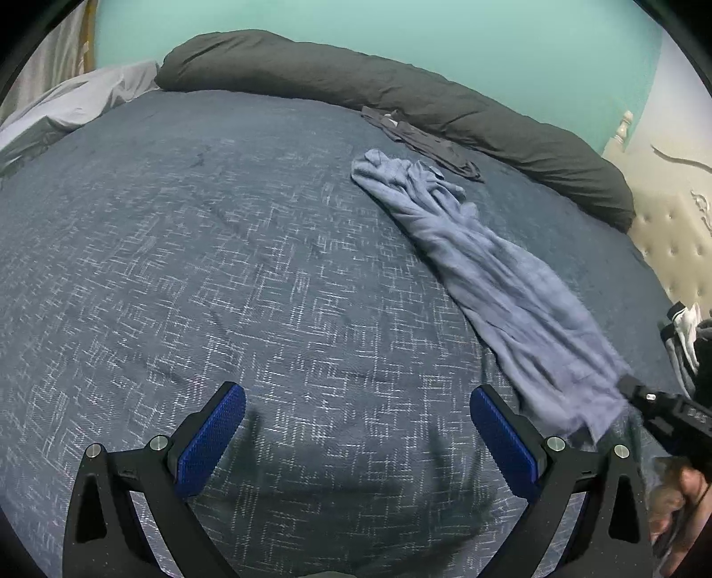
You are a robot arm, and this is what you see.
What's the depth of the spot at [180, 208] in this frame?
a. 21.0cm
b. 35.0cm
a

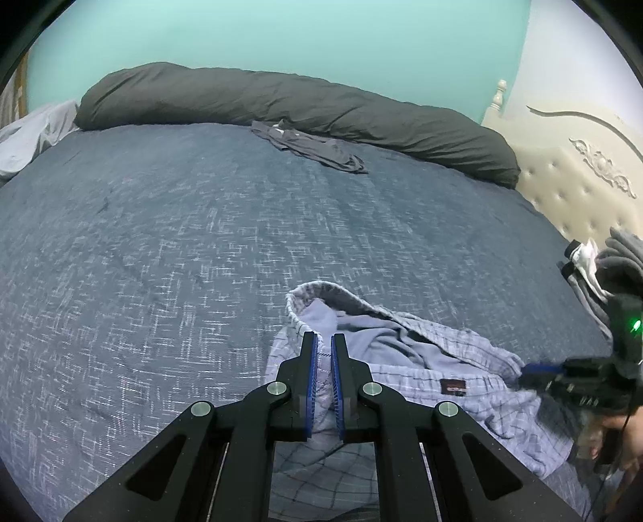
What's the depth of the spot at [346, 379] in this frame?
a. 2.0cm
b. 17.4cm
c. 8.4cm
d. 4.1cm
c

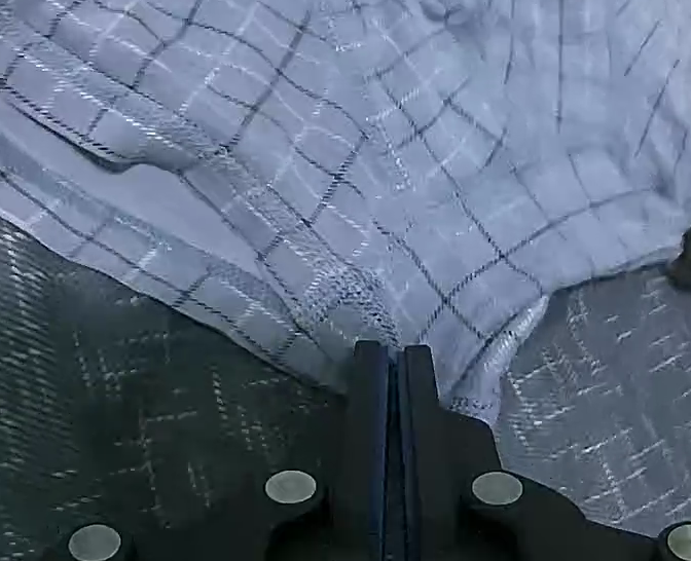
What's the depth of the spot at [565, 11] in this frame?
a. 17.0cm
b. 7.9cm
a

